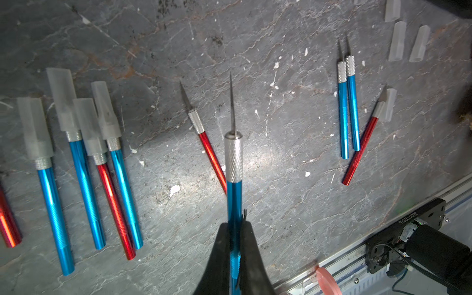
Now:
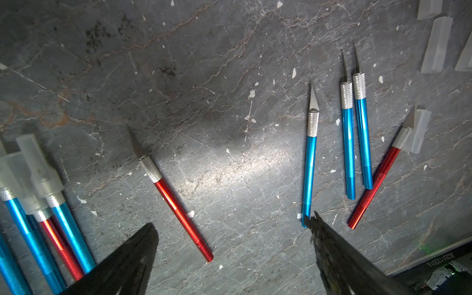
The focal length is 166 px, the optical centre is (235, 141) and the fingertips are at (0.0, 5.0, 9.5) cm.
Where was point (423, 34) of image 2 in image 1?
[389, 32]
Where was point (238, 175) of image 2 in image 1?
[263, 134]
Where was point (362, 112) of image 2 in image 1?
[352, 87]
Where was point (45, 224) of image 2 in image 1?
[101, 168]
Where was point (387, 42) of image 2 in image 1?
[367, 36]
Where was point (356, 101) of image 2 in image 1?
[348, 77]
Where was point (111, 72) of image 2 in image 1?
[174, 36]
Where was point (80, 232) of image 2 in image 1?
[127, 182]
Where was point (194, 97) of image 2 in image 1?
[234, 63]
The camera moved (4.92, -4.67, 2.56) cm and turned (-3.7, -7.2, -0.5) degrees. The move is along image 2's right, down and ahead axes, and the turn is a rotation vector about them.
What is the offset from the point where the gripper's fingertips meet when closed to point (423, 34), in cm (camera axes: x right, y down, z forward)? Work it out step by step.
Match in image 1: (389, 32)
Lens distortion: small, but non-square pixels can throw off triangulation
Depth ≈ 14.1 cm
Right of the camera ≈ 16.1 cm
Down from the camera ≈ -8.6 cm
From the fingertips = (right, down, depth) - fingertips = (16.1, -8.6, 14.1) - (0.0, 5.0, 9.5) = (16.1, -13.6, 4.6) cm
Between the fingers? no
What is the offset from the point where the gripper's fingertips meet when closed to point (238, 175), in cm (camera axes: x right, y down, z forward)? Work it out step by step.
Match in image 1: (263, 134)
Lens distortion: small
Corrected for the turn = (263, 134) rotated by (3.7, 7.2, 0.5) degrees = (285, 123)
Parallax in y = 123 - 175 = -52 px
Pixels from centre = 123 - 141 = -18 px
Depth = (focal length × move down - pixels from centre × move ahead) / parallax = (166 × (-4.67) - (-18) × 2.56) / (-52) = (-775.22 - (-46.08)) / (-52) = -729.14 / (-52) = 14.0 cm
Right of the camera ≈ 0.3 cm
Down from the camera ≈ 2.7 cm
From the fingertips = (right, down, depth) - fingertips = (0.3, 2.7, 14.0) - (0.0, 5.0, 9.5) = (0.3, -2.3, 4.5) cm
Between the fingers? no
